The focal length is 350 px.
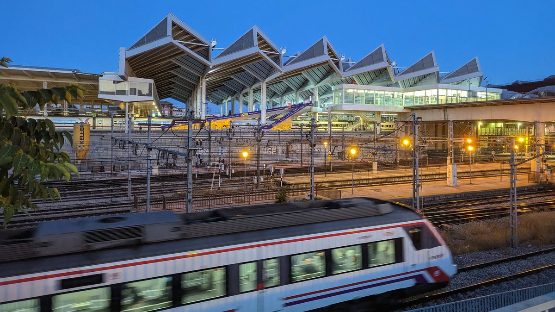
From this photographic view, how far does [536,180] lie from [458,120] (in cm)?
1156

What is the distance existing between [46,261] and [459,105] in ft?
122

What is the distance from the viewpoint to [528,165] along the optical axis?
37875 millimetres

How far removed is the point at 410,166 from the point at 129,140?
86.9 feet

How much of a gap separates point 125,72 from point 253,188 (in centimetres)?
1863

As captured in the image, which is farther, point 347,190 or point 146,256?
point 347,190

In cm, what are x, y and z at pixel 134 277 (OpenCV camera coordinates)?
(-194, 165, 480)

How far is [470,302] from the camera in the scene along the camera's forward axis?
224 inches

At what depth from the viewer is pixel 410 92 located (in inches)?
1832

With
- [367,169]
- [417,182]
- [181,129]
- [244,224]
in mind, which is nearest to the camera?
[244,224]

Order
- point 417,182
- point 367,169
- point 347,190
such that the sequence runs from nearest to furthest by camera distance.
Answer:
1. point 417,182
2. point 347,190
3. point 367,169

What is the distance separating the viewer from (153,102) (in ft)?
136

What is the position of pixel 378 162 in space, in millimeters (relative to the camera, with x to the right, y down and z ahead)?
(11032, 735, 38625)

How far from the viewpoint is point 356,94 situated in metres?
45.5

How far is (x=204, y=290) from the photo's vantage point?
5250 mm

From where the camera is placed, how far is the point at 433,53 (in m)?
48.8

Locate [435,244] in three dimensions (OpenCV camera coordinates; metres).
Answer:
(3.29, 1.84, 7.34)

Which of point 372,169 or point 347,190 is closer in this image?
point 347,190

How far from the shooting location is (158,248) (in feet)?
16.7

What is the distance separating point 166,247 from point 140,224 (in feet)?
2.21

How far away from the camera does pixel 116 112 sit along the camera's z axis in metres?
45.1

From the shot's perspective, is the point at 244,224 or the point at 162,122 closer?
the point at 244,224

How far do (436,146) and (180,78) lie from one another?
126ft
